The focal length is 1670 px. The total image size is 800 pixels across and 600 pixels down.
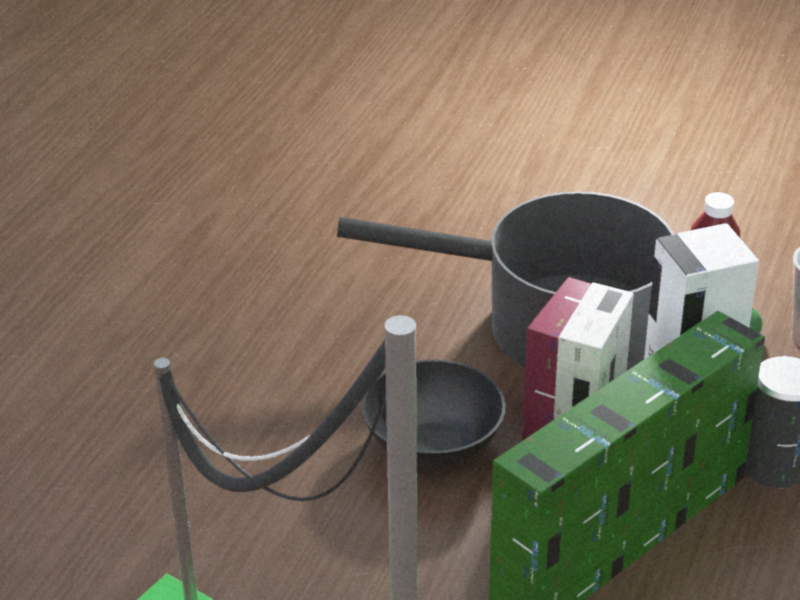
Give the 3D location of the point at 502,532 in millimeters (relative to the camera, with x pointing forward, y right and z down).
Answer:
(1471, 90, 204)

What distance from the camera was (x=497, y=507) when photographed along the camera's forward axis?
1.460 m

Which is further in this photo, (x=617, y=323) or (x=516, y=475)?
(x=617, y=323)

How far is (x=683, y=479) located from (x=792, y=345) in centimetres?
33.4

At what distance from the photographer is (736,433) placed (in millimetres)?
1617

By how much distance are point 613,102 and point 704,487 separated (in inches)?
31.03

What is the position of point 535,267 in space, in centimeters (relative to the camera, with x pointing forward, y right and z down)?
(192.9, 15.6, -3.7)

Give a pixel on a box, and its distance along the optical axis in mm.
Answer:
(624, 466), 1485 mm

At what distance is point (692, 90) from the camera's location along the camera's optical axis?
229.2cm

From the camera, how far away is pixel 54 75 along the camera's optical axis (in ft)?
7.687

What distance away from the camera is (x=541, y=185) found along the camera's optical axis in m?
2.107

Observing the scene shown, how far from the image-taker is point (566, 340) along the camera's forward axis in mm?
1574

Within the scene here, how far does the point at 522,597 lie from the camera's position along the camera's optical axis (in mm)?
1492

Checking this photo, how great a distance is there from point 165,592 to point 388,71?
1015mm

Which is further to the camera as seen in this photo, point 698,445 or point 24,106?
point 24,106

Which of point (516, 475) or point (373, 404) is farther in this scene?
point (373, 404)

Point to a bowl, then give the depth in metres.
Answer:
[445, 412], 1.748 metres

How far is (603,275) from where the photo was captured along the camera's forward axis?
1.940 metres

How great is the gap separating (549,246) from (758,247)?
0.266 meters
